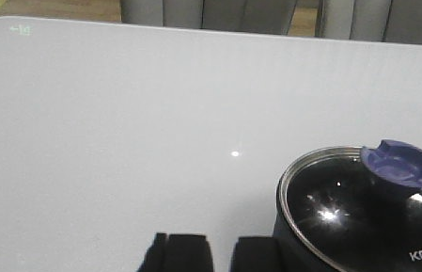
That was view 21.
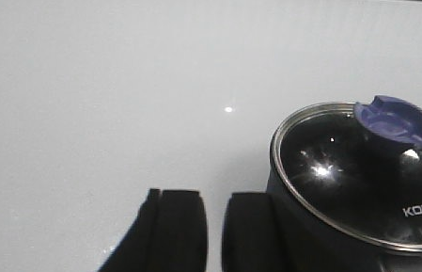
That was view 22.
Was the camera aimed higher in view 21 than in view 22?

yes

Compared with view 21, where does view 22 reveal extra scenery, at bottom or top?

bottom

